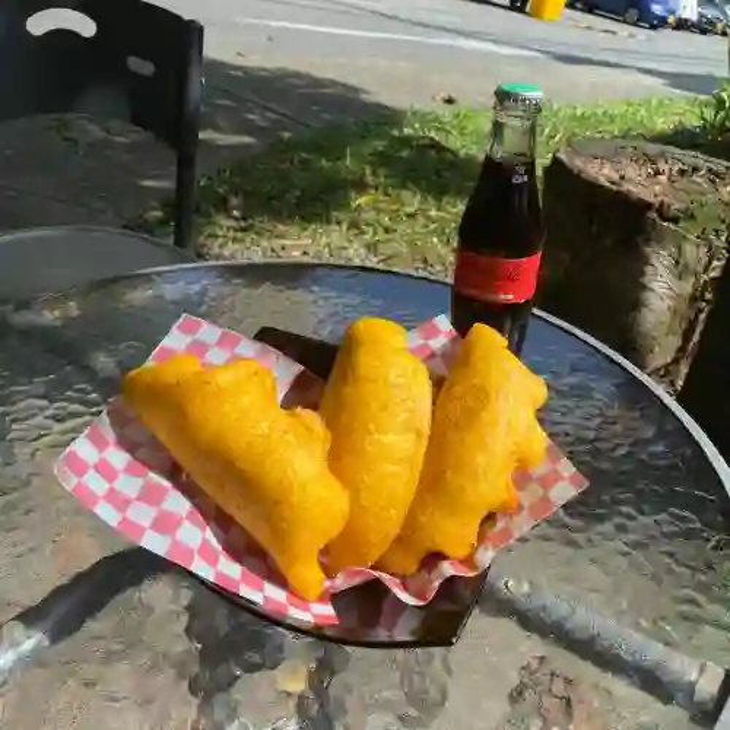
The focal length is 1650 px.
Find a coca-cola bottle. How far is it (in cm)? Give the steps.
Pixel: (501, 224)
Edges: (492, 326), (519, 83)
Size in the image = √((519 - 492)² + (326 - 83)²) = 244 px
True size ≈ 15.0 cm
Depth = focal length · true size / size in the image = 1650 · 15.0 / 244 = 101.4 cm
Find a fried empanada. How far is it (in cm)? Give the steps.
Pixel: (375, 437)
Edges: (367, 565), (384, 320)
Size in the image = √((384 - 367)² + (565 - 320)²) = 246 px
True size ≈ 12.5 cm
Depth = focal length · true size / size in the image = 1650 · 12.5 / 246 = 83.8 cm
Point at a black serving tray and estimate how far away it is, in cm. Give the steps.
Pixel: (373, 596)
Edges: (273, 327), (405, 646)
Size in the image = √((405 - 273)² + (646 - 327)²) = 345 px
True size ≈ 17.5 cm
Depth = focal length · true size / size in the image = 1650 · 17.5 / 345 = 83.7 cm
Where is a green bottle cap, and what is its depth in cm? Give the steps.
Pixel: (520, 95)
Edges: (495, 92), (543, 100)
Size in the image = √((543 - 495)² + (100 - 92)²) = 49 px
True size ≈ 2.8 cm
Depth = focal length · true size / size in the image = 1650 · 2.8 / 49 = 94.3 cm
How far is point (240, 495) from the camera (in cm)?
83.1
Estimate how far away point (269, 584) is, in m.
0.834
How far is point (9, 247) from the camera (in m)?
1.376
